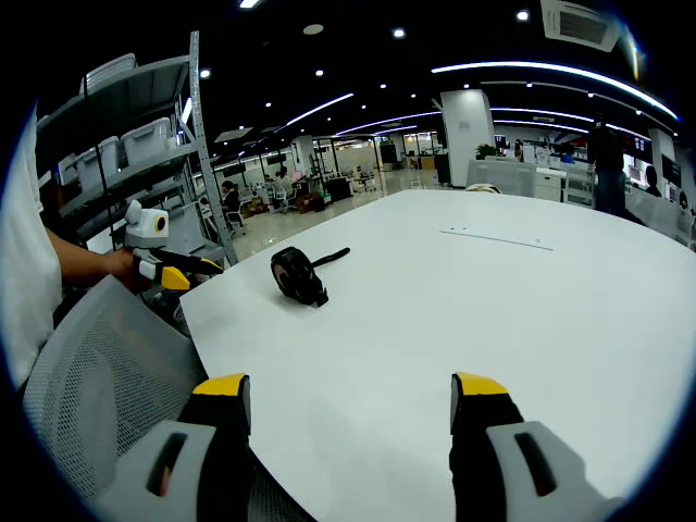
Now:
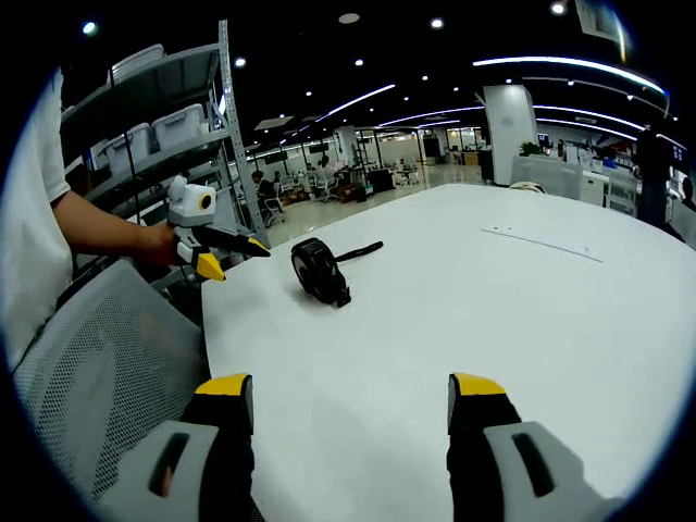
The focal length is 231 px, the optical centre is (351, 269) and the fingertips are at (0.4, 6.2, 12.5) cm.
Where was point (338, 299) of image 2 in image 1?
[318, 300]
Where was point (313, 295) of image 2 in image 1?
[294, 298]
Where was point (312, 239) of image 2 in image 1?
[290, 248]
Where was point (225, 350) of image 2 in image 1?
[218, 354]
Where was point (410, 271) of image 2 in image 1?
[378, 272]
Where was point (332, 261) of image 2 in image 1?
[309, 266]
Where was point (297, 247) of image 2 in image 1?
[277, 255]
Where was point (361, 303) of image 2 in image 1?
[338, 306]
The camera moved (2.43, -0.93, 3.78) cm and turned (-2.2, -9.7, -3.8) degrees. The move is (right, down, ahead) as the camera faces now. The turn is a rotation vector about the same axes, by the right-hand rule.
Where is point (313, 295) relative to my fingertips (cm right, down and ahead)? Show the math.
In image 1: (294, 298)
Lens distortion: too large to triangulate
Depth ≈ 35.0 cm
Right of the camera = (x - centre x) × depth / focal length = (313 - 351) × 35.0 / 231 = -5.8 cm
Down from the camera = (y - centre y) × depth / focal length = (295 - 269) × 35.0 / 231 = 3.9 cm
Offset = (right, down, depth) - fingertips = (-5.8, 3.9, 35.0) - (0.4, 6.2, 12.5) = (-6.2, -2.3, 22.5) cm
Is that point where the fingertips would close? no
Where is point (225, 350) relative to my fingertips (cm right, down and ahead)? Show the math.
In image 1: (218, 354)
Lens distortion: too large to triangulate
Depth ≈ 27.4 cm
Right of the camera ≈ -17.6 cm
Down from the camera ≈ 11.3 cm
Offset = (right, down, depth) - fingertips = (-17.6, 11.3, 27.4) - (0.4, 6.2, 12.5) = (-18.0, 5.1, 14.9) cm
Is that point where the fingertips would close? no
